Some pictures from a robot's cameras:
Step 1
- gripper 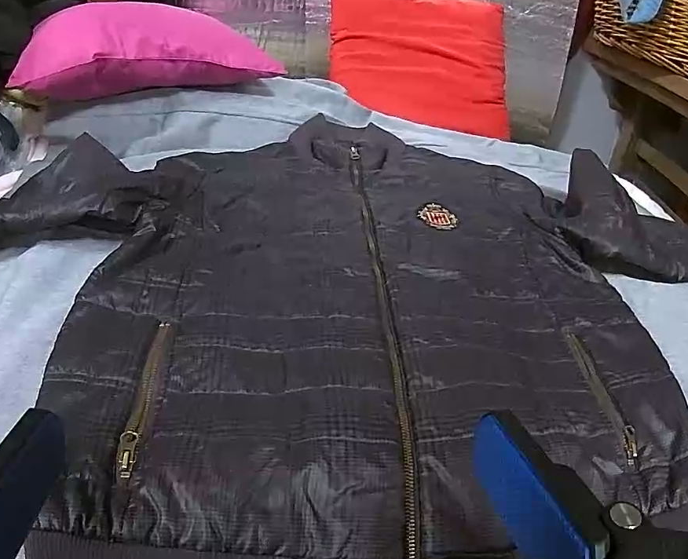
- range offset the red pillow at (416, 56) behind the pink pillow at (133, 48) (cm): 36.5
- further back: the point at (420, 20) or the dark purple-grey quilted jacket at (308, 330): point at (420, 20)
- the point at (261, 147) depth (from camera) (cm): 64.6
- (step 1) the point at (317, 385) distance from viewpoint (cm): 32.0
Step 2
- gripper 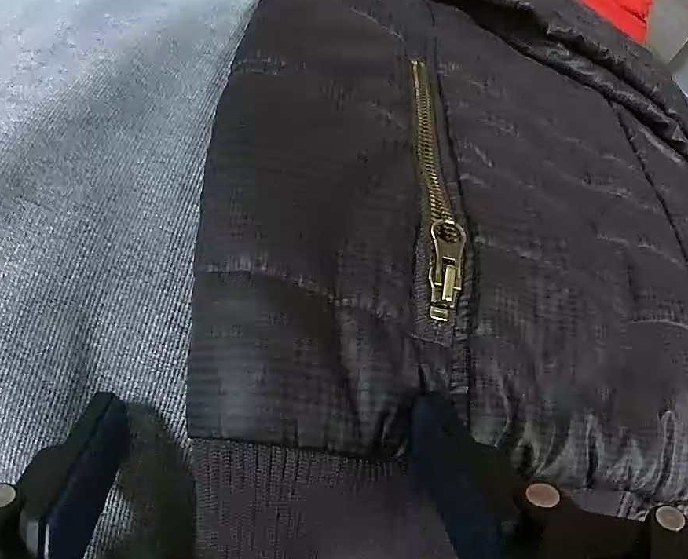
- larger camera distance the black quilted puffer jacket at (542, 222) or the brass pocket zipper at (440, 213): black quilted puffer jacket
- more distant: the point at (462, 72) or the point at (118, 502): point at (462, 72)
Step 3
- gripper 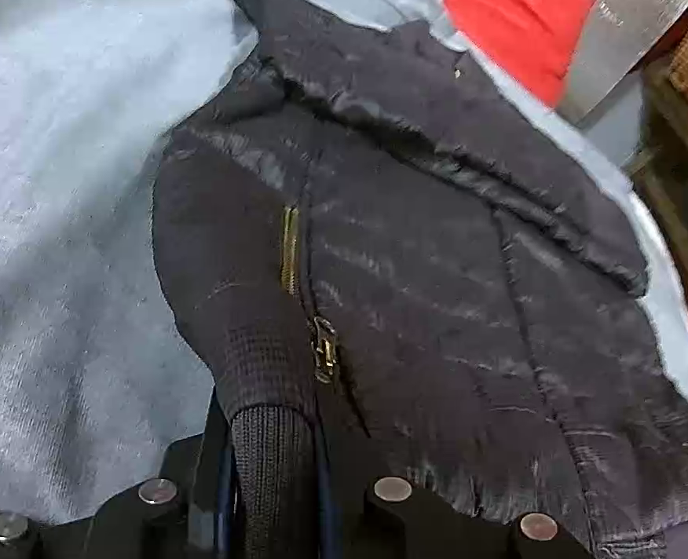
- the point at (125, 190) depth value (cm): 22.5
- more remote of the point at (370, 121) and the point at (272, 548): point at (370, 121)
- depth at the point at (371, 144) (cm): 34.5
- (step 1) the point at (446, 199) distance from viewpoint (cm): 56.3
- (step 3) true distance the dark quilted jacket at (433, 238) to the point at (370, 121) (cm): 9.5
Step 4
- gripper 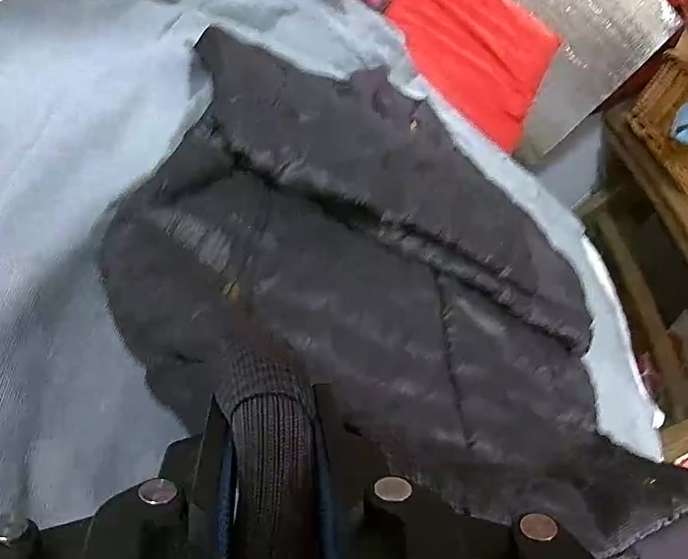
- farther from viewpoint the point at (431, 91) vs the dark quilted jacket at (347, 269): point at (431, 91)
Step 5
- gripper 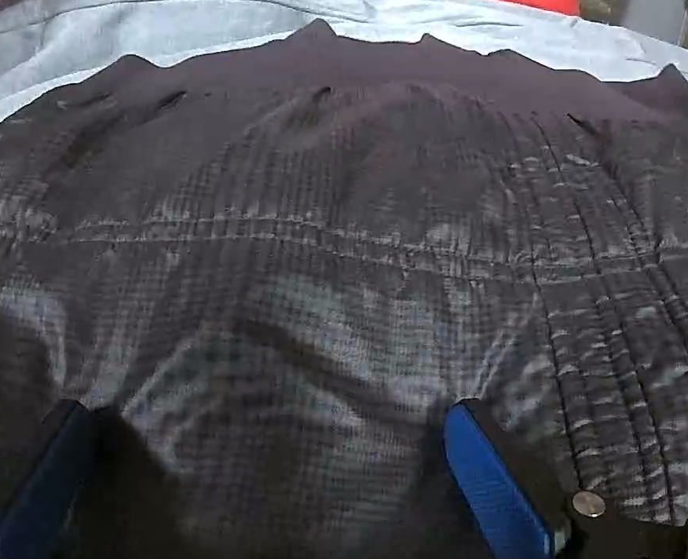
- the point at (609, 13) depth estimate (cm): 73.0
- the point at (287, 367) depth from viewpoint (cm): 11.3
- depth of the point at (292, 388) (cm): 11.0
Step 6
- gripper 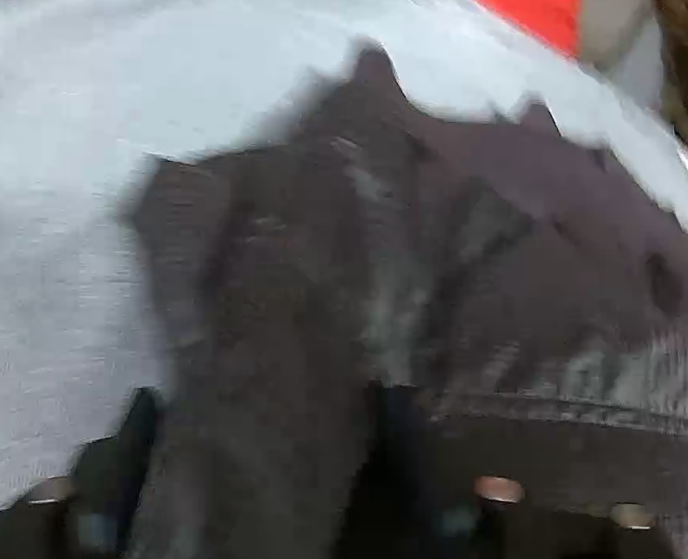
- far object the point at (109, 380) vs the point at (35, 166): point at (35, 166)
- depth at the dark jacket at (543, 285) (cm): 15.0
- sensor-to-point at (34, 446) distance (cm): 9.9
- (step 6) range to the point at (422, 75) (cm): 32.7
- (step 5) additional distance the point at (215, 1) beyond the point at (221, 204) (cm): 19.8
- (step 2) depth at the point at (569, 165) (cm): 22.0
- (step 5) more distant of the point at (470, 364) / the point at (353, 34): point at (353, 34)
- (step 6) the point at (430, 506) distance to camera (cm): 7.8
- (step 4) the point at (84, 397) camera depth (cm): 19.8
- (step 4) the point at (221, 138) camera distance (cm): 32.9
